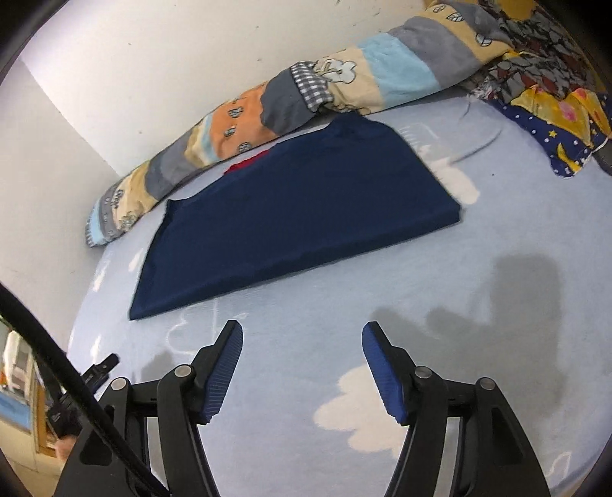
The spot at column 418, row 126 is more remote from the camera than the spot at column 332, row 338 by 0.118 metres.
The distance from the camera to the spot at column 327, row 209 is 0.289 metres.
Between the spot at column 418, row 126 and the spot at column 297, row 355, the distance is 0.409 metres.
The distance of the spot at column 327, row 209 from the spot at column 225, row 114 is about 0.472 metres.
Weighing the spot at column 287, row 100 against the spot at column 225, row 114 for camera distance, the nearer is the spot at column 287, row 100.
